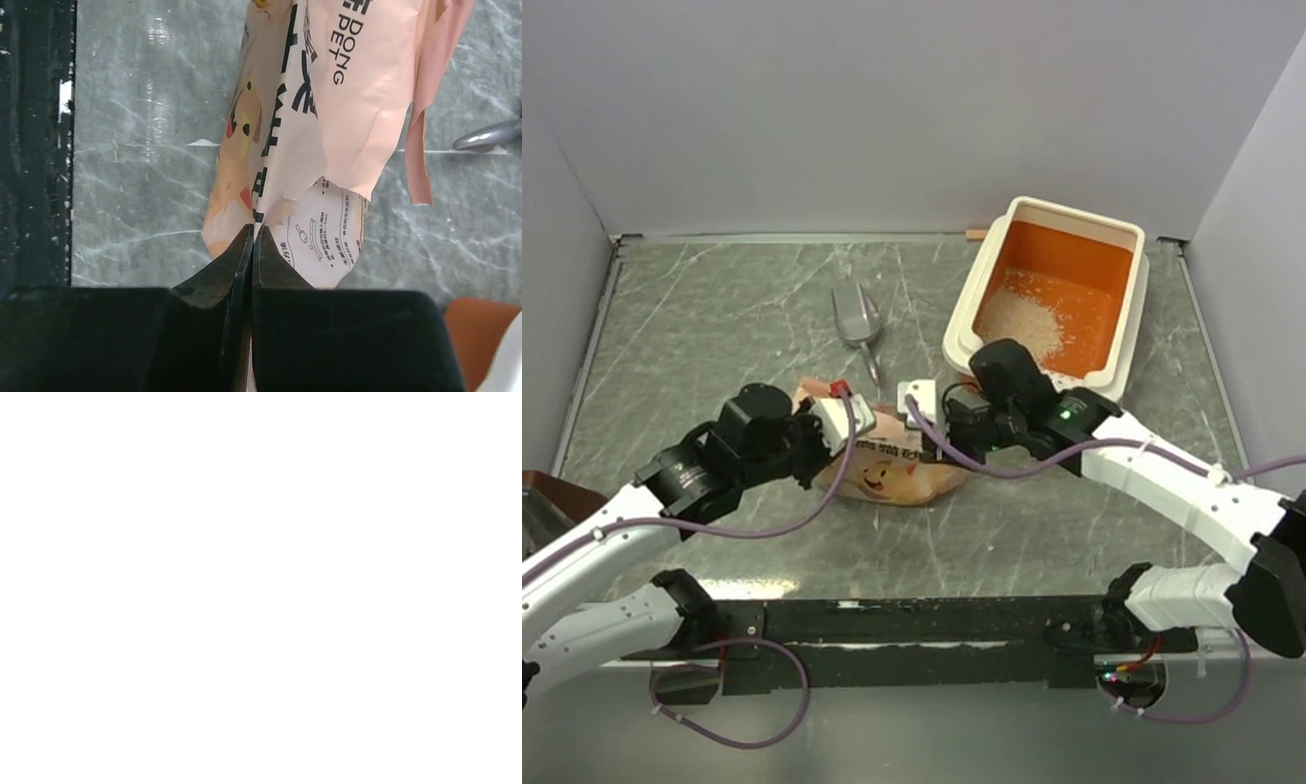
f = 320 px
- How close are the fingertips to the bag near 335,107, distance-wise?
A. 52 mm
B. 116 mm
C. 172 mm
D. 78 mm
- D
